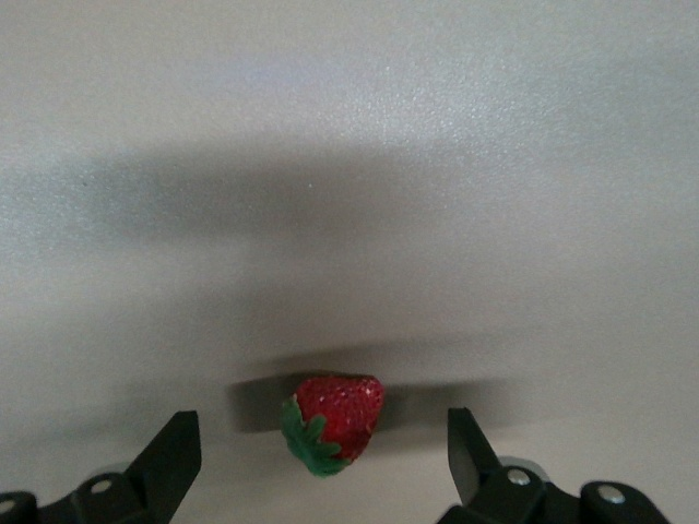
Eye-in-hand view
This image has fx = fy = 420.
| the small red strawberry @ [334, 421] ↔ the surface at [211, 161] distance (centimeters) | 9.5 |
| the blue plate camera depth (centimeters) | not found |
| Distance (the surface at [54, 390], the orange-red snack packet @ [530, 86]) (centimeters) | not found |
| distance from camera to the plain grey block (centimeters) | not found |
